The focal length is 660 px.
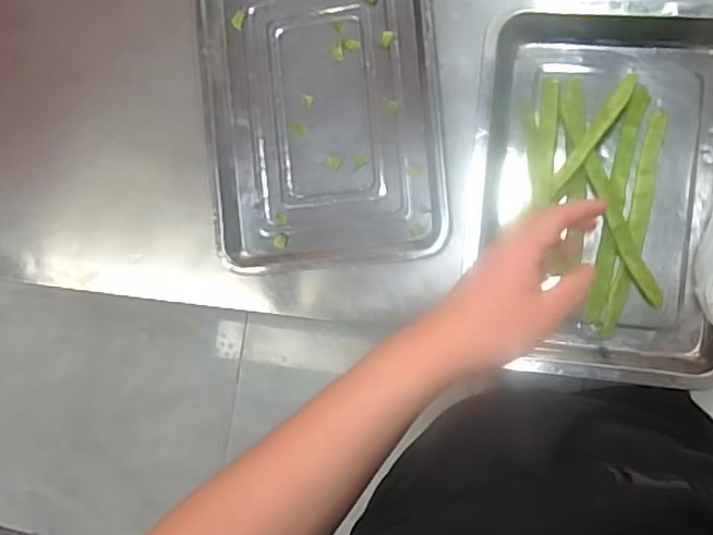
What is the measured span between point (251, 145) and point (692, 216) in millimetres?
473

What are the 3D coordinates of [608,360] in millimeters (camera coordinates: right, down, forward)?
(252, 92, 621)

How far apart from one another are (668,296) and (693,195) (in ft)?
0.34

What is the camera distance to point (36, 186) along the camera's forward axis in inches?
33.93

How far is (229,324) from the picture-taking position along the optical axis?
166.3 cm

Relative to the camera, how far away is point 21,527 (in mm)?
1828

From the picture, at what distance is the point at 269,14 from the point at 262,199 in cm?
20.1

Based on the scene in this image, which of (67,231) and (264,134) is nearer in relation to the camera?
(264,134)

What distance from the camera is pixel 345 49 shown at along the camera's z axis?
28.65 inches

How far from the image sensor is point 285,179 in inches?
29.43

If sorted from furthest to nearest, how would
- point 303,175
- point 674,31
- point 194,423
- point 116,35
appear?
1. point 194,423
2. point 116,35
3. point 303,175
4. point 674,31

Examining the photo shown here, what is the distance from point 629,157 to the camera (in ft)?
2.06

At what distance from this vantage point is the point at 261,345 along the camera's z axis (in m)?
1.65

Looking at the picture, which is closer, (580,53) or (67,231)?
(580,53)

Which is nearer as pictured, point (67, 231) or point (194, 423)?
point (67, 231)

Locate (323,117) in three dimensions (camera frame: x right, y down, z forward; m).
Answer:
(-0.030, -0.161, 0.736)

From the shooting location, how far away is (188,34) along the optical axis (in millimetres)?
790

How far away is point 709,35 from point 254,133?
1.565 feet

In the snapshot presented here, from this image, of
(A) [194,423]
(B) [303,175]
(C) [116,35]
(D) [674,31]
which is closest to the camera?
(D) [674,31]

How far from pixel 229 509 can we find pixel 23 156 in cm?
62.2

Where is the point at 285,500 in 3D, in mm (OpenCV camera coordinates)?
(-41, 143, 408)

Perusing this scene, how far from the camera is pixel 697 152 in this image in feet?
2.01

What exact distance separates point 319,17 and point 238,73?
0.357 feet
